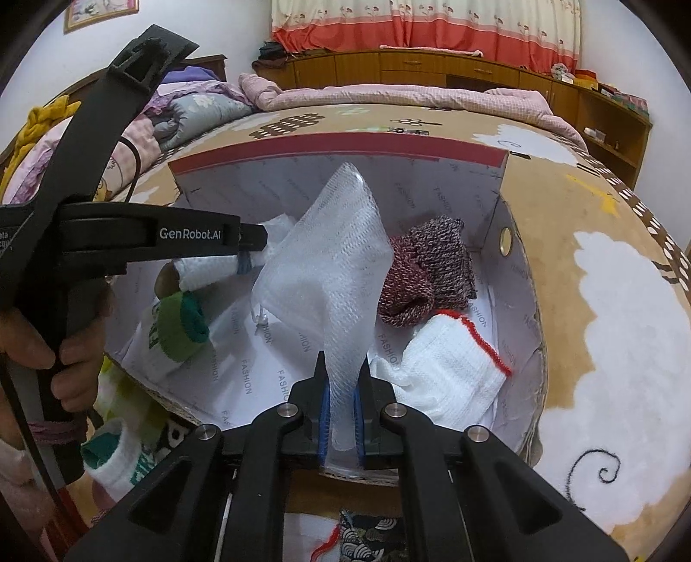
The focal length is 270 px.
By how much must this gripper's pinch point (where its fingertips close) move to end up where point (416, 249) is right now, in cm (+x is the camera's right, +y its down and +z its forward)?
(3.7, -5.9, 0.9)

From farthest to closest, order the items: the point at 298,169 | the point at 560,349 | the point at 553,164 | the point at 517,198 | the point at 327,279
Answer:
the point at 553,164 → the point at 517,198 → the point at 298,169 → the point at 560,349 → the point at 327,279

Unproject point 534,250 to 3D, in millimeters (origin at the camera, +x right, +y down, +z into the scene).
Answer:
(171, -36, 196)

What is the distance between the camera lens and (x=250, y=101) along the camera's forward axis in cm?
99.6

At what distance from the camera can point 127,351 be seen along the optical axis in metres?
0.167

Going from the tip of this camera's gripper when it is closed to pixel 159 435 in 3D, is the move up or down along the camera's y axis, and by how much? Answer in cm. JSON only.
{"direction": "down", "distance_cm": 5.7}

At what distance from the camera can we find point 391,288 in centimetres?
12.8

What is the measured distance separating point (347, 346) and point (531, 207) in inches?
11.48

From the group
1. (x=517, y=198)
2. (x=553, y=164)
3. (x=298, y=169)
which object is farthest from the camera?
(x=553, y=164)

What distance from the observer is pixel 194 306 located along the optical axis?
0.501 feet

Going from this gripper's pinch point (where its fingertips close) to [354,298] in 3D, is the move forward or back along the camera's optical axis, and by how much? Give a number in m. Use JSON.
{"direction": "back", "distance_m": 0.029}

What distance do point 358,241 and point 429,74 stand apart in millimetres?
2296

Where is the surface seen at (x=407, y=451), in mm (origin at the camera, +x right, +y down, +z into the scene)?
(16, 41, 58)

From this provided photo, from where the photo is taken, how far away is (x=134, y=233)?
0.211ft

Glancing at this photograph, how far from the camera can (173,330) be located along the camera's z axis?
0.135 meters

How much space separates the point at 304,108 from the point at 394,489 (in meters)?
1.117

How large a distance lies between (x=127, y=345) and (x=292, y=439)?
203 mm

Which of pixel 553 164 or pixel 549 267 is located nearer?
pixel 549 267

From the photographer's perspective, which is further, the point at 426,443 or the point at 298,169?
the point at 298,169

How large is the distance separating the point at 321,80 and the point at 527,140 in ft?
6.788

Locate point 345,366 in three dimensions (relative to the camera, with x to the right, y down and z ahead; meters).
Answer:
(0.000, 0.028, 0.096)

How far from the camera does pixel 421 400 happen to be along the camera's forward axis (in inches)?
3.85

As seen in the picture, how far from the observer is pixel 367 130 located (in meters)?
0.509

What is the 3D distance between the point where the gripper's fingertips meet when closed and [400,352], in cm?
3.4

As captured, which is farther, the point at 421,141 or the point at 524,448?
the point at 421,141

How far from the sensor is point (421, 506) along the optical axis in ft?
0.130

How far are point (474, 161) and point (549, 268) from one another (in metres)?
0.125
